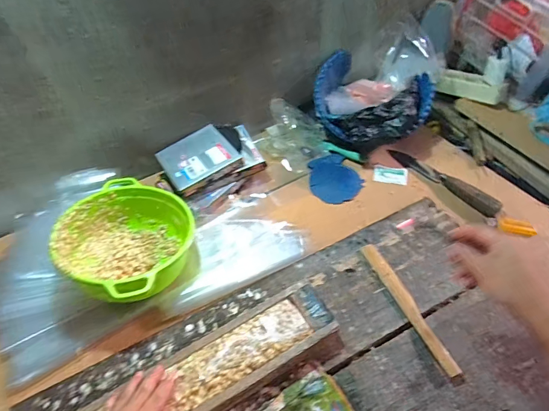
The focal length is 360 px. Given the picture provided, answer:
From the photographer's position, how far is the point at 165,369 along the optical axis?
0.470m

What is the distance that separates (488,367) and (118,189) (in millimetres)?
632

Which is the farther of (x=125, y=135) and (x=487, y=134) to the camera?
(x=487, y=134)

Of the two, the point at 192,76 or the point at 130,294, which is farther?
the point at 192,76

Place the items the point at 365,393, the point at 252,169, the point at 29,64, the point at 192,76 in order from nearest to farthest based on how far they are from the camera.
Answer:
1. the point at 365,393
2. the point at 29,64
3. the point at 192,76
4. the point at 252,169

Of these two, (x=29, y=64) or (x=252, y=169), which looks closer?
(x=29, y=64)

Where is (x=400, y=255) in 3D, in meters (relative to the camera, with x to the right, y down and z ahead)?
(0.208, 0.082, 0.598)

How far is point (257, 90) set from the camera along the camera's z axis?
785 millimetres

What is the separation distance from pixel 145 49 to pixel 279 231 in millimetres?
386

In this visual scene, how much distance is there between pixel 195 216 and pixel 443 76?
0.653 m

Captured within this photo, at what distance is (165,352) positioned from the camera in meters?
0.525

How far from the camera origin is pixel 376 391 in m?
0.473

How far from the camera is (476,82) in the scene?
0.817 metres

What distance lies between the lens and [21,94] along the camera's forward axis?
22.24 inches

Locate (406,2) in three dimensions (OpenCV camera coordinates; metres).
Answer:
(0.294, -0.452, 0.809)

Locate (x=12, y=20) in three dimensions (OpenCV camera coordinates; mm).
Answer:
(-358, -254, 498)

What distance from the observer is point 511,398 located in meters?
0.453

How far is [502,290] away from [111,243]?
607 mm

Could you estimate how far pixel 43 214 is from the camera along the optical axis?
2.288 feet

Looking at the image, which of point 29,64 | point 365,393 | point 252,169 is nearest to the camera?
point 365,393

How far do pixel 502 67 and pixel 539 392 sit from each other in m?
0.657

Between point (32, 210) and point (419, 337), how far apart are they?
2.341ft

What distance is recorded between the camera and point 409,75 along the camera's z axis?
32.15 inches
